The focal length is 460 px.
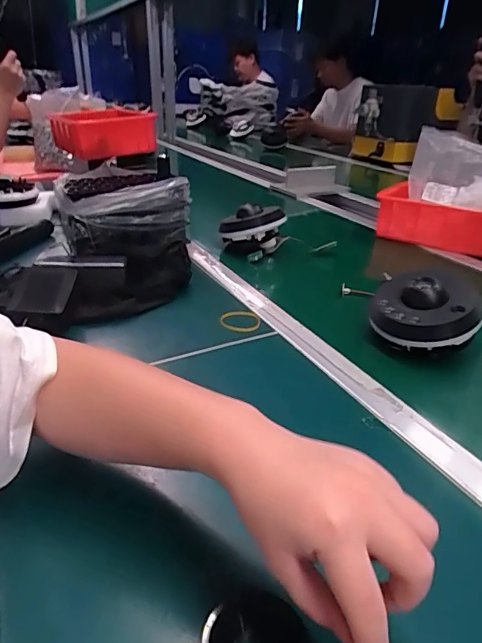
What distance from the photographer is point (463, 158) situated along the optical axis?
972 mm

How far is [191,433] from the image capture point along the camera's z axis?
0.983ft

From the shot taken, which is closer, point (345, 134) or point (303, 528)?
point (303, 528)

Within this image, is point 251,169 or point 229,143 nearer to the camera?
point 251,169

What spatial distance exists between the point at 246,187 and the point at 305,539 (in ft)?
4.643

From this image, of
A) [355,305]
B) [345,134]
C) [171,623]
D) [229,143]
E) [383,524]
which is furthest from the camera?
[229,143]

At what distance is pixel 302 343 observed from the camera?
589 mm

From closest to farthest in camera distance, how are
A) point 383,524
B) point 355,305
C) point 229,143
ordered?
point 383,524
point 355,305
point 229,143

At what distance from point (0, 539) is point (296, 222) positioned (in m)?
1.131

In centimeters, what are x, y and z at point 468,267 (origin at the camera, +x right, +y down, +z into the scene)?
(42.5, -10.2, 86.2)

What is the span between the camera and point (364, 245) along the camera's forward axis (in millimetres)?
1063

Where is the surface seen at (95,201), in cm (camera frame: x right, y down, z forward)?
(-22.4, -18.5, 71.4)

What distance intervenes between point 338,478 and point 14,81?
1.590m

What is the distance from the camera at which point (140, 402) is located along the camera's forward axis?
0.328 metres

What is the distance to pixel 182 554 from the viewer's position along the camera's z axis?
0.335 metres

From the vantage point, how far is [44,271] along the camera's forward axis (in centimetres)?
62.6

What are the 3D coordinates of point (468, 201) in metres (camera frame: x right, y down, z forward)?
(0.434, -0.229, 0.880)

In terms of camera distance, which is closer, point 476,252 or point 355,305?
point 355,305

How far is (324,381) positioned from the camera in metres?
0.519

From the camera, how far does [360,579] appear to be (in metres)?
0.217

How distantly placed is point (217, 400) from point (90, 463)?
6.73 inches

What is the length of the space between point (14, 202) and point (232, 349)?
70.8 centimetres

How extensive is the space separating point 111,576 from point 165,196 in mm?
588
